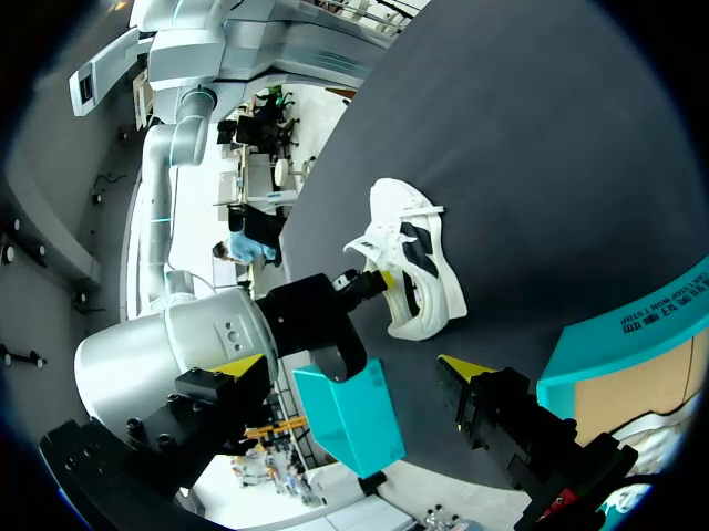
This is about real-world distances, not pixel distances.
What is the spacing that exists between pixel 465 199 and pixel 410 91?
26.0 cm

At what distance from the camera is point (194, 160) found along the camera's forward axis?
45.0 cm

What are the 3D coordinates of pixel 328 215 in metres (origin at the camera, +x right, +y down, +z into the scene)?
(-0.074, -0.170, 0.698)

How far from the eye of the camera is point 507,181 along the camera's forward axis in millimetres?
248

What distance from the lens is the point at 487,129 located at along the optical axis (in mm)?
253

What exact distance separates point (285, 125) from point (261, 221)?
6.685 ft

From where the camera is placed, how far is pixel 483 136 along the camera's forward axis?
10.32 inches

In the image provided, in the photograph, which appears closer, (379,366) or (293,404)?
(379,366)

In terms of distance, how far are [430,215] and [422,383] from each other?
1.074 feet

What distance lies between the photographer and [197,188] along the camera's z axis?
3.117 metres

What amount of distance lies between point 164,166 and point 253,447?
8.107 ft

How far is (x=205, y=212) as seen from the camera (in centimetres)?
309.5

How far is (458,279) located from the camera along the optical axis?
34.3 cm

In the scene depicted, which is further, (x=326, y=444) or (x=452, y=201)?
(x=326, y=444)

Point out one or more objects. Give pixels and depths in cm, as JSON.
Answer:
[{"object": "white shoe", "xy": [411, 266], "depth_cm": 31.8}]

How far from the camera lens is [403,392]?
47.6 centimetres

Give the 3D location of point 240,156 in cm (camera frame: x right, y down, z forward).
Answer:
(-197.6, -202.9, 345.0)
